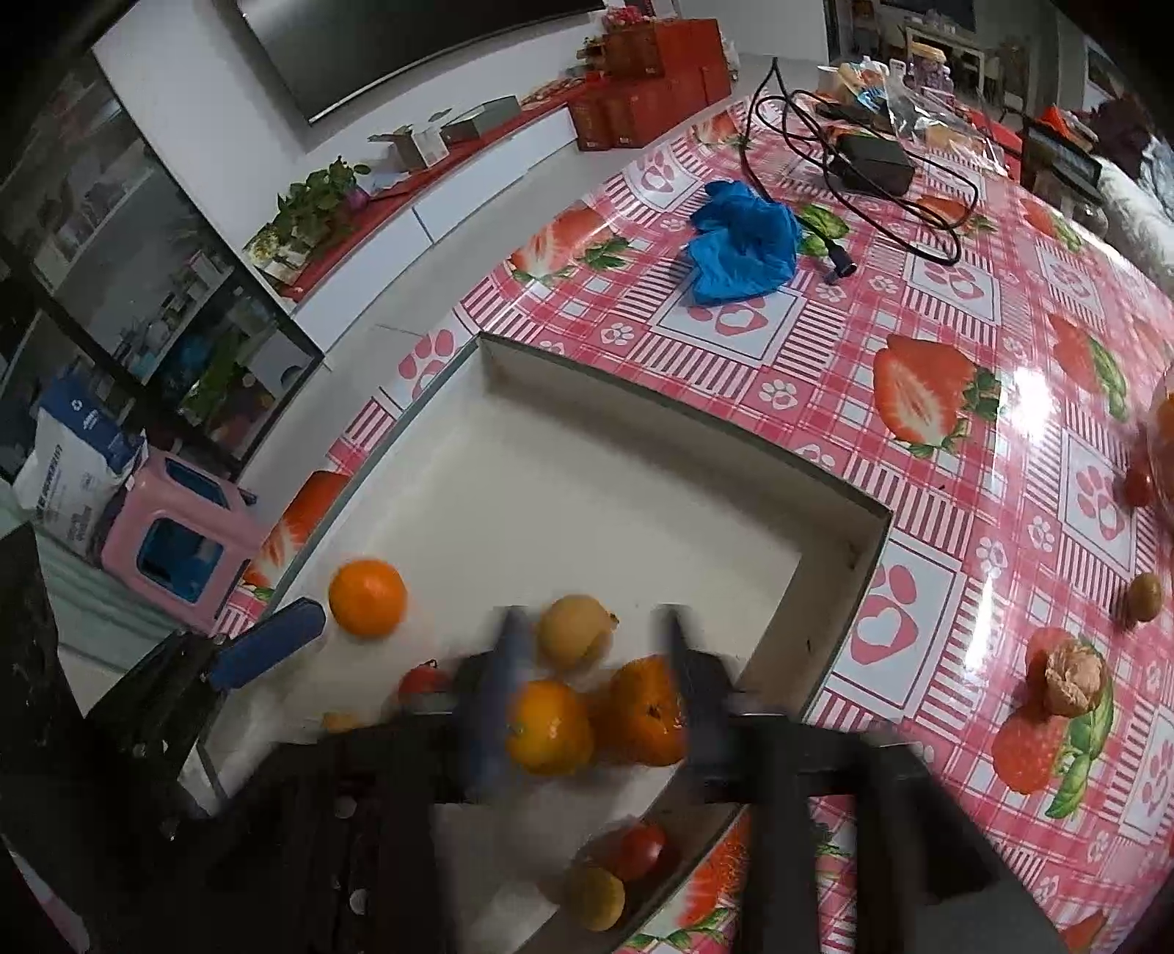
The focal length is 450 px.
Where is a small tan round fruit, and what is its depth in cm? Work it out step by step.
Position in the image: (577, 627)
Edge pixels: (546, 609), (601, 657)
Size in the image = √((601 - 546)² + (657 - 609)²) = 73 px
Actual size ≈ 2.7 cm
Depth = focal length × actual size / size in the image = 450 × 2.7 / 73 = 16.6 cm
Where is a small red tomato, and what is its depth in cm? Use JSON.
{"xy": [637, 853], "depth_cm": 11.2}
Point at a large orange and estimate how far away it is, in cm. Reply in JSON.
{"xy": [368, 594], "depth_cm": 16.7}
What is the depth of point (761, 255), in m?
0.230
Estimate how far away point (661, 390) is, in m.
0.217
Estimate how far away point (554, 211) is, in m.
1.336
